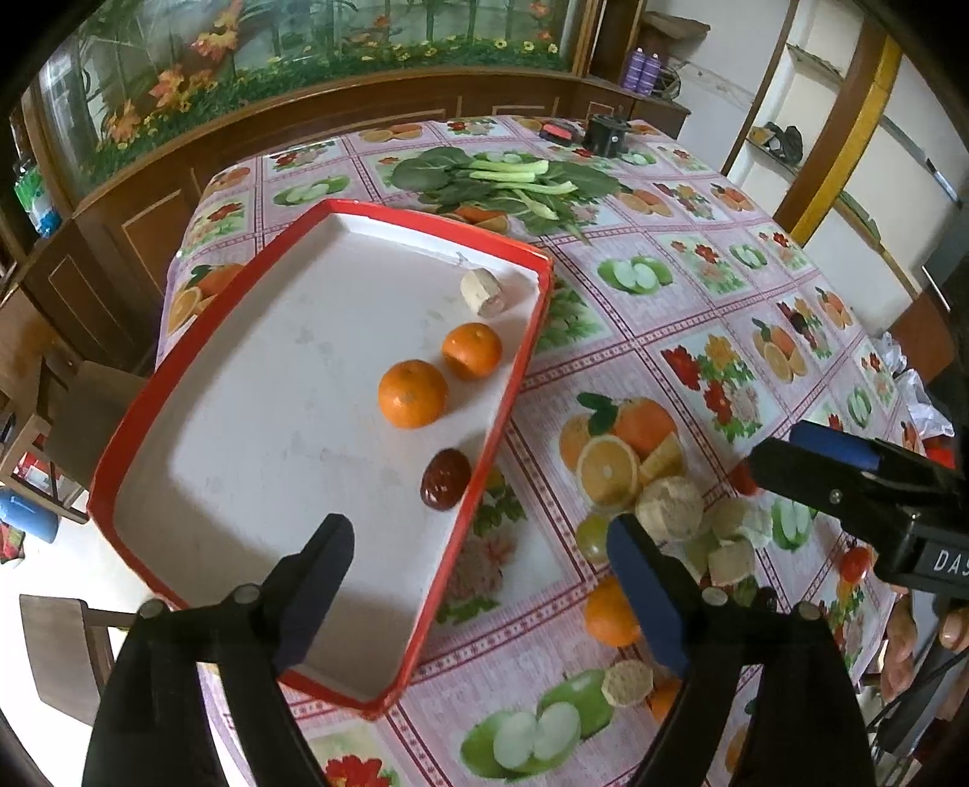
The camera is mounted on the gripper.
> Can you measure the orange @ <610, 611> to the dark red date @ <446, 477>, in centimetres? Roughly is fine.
It's about 10 centimetres.
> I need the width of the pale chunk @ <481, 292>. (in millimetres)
About 25 millimetres, judging by the image.
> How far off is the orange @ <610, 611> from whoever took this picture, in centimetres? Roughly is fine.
15 centimetres, roughly.
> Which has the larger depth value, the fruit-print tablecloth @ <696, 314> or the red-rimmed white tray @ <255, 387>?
The fruit-print tablecloth sits farther back.
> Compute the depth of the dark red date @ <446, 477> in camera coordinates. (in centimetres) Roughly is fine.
I'd say 17 centimetres.
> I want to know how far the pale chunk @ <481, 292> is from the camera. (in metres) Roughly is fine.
About 0.23 metres.
